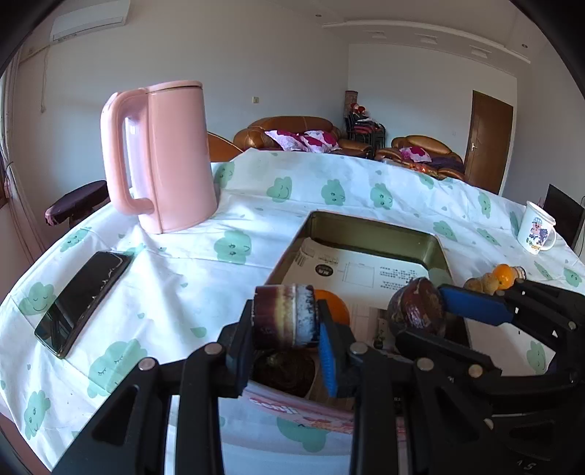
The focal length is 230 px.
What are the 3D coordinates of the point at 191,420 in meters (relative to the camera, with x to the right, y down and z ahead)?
(-0.026, 0.046, 0.044)

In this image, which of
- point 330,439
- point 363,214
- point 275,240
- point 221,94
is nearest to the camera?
point 330,439

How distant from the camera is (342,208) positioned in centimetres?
36.1

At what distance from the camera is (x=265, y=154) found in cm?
41.0

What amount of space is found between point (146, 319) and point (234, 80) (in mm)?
2862

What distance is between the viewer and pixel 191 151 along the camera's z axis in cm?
27.0

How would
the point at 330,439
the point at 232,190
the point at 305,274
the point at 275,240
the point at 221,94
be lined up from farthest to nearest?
the point at 221,94 > the point at 232,190 > the point at 275,240 > the point at 305,274 > the point at 330,439

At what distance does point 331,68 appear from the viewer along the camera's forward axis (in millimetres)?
3101

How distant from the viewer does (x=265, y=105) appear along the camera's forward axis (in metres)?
2.557

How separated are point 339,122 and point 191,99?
4.498 meters

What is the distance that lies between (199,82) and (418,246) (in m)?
0.361

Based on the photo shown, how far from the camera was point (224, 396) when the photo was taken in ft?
0.213

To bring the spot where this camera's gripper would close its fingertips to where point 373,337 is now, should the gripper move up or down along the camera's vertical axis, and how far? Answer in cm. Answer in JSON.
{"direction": "down", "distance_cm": 3.6}

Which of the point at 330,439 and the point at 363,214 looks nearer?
the point at 330,439

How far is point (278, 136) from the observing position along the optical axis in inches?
90.73

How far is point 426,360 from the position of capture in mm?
63

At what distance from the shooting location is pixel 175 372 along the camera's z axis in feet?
0.220

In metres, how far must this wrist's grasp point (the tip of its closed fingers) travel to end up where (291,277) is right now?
0.081

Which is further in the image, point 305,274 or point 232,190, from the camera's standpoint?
point 232,190

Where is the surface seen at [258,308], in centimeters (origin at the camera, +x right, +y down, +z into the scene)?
(-1.3, 2.6, 9.9)

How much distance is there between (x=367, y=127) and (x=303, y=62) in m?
1.630

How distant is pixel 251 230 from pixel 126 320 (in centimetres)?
18.5

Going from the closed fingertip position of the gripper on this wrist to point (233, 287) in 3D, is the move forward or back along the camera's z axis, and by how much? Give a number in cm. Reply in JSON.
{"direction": "forward", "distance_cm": 7.4}

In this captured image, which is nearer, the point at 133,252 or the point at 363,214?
the point at 133,252

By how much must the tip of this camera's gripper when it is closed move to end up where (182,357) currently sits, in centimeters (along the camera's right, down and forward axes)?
(-7.7, 4.4, 0.8)

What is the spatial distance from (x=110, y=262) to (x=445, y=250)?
0.450 metres

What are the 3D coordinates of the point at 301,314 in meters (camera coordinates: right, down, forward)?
(0.007, 0.029, 0.097)
